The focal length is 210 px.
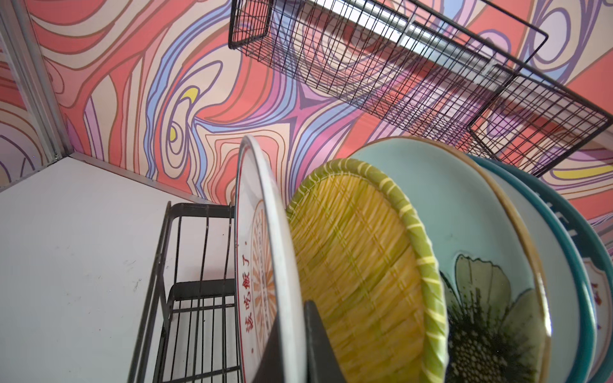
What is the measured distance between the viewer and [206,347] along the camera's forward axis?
13.17 inches

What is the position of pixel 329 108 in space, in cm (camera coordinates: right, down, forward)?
(6.8, -15.1, 41.6)

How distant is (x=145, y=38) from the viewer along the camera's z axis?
387mm

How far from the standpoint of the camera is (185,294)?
33.1 cm

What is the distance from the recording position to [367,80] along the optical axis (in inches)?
15.04

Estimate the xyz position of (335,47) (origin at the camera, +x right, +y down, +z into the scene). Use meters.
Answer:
(0.069, -0.227, 0.360)

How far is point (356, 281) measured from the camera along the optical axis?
0.134m

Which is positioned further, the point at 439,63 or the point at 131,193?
the point at 131,193

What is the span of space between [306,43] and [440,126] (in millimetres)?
284

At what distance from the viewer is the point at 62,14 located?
0.379 meters

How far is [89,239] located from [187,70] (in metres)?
0.347

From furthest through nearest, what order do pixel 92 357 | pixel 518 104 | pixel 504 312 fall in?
pixel 518 104
pixel 92 357
pixel 504 312

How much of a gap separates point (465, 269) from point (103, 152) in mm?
718

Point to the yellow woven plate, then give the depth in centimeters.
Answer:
[358,265], 13.4 centimeters

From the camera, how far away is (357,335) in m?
0.125

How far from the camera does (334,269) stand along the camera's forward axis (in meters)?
0.156

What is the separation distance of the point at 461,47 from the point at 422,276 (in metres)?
0.352

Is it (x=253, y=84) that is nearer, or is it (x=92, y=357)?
(x=92, y=357)
